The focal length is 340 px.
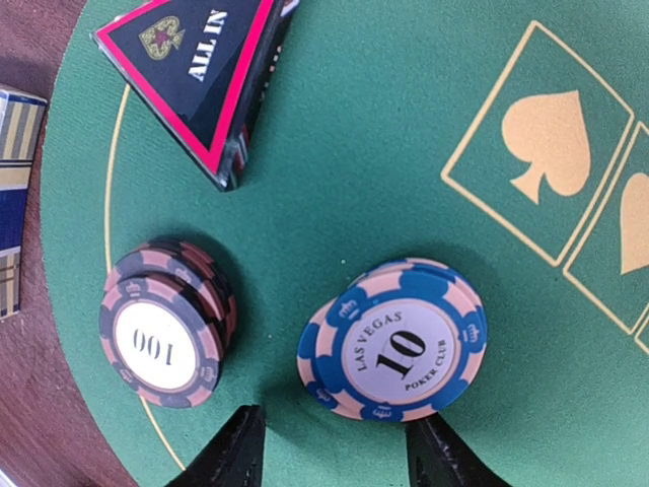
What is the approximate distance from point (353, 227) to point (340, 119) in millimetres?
27

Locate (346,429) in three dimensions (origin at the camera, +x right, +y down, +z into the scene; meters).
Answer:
(0.005, 0.058, 0.095)

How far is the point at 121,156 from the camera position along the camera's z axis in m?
0.087

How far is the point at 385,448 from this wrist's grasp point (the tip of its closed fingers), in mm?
20

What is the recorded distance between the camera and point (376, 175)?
8.2cm

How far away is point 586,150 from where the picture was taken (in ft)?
0.245

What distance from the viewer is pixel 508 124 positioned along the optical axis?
0.076 meters

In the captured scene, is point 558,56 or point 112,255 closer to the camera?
point 558,56

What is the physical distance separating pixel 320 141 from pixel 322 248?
0.086 feet

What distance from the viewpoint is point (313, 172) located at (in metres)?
0.083

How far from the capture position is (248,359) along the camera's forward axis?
0.308 ft

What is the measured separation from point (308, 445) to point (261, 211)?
75 millimetres

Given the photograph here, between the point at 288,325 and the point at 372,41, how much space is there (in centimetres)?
7.7

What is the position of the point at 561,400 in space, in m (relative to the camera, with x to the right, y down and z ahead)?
(0.077, 0.053, 0.088)

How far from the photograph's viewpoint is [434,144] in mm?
79

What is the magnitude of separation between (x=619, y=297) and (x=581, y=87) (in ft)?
0.211

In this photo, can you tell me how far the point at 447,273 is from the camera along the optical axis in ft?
0.245

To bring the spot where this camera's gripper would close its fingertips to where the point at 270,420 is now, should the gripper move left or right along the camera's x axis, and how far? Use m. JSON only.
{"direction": "left", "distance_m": 0.020}

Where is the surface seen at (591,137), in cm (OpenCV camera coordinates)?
(7.3, -2.9, 7.4)

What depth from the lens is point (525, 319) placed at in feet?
0.277

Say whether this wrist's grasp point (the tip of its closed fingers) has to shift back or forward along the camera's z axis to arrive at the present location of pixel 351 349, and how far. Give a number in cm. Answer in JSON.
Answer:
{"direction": "back", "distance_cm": 1.7}

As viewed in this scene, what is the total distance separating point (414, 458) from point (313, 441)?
32 millimetres

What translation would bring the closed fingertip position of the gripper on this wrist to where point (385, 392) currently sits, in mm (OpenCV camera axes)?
(12, -19, -16)
